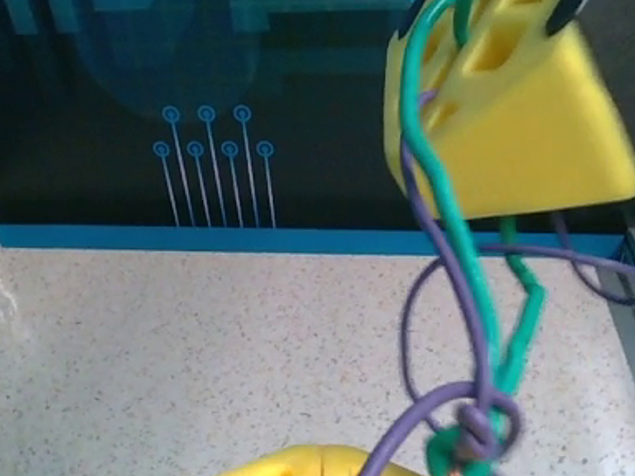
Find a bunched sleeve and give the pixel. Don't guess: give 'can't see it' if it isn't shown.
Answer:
can't see it
I want to know how far the spot at [14, 405] is from the camera. Answer in metres.
Answer:
0.511 m
